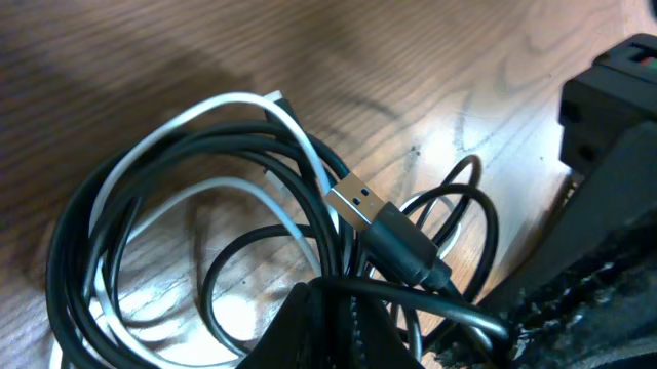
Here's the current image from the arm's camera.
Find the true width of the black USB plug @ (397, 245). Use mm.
Something like 14 mm.
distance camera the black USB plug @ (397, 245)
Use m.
I'd estimate 0.091 m.
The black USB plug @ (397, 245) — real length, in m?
Around 0.041 m, longest side.
